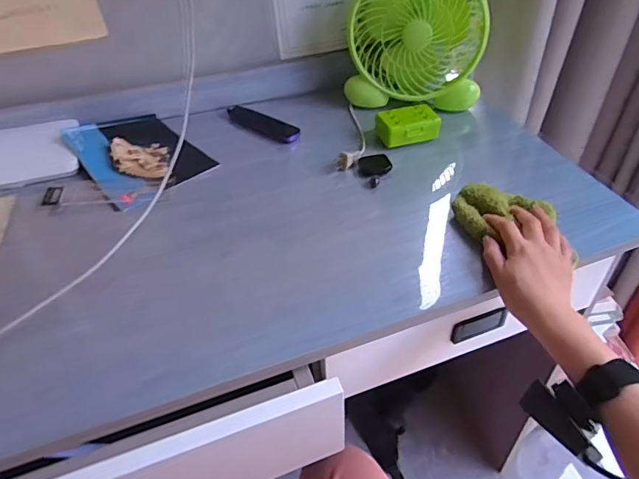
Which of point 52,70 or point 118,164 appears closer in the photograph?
point 118,164

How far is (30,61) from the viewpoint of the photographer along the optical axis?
0.712 meters

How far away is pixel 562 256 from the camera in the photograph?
490 mm

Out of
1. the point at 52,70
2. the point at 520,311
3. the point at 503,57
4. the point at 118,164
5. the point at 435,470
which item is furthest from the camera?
the point at 435,470

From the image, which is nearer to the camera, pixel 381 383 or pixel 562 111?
pixel 381 383

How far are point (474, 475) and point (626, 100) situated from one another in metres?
0.902

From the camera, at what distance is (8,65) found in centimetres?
70.4

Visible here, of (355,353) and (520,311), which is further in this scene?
(355,353)

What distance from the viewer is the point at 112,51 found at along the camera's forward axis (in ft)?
2.427

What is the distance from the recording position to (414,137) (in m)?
0.683

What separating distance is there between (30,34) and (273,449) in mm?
634

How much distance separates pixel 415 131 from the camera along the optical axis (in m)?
0.678

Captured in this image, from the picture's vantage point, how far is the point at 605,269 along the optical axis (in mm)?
601

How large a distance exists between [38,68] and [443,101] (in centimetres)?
62.5

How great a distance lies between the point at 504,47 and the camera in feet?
2.666

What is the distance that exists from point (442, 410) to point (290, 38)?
0.888 metres

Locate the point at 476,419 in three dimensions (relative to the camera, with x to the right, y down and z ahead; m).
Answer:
(0.366, 0.417, 1.082)

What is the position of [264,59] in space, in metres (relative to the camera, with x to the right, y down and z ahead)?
(-0.090, -0.302, 0.783)

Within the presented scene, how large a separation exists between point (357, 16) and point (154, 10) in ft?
0.998

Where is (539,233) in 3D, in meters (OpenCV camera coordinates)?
(0.240, -0.007, 0.497)

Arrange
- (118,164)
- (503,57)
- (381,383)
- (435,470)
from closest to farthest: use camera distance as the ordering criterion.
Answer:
(381,383)
(118,164)
(503,57)
(435,470)

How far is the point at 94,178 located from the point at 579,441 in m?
0.622

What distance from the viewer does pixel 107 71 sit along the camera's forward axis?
2.472ft
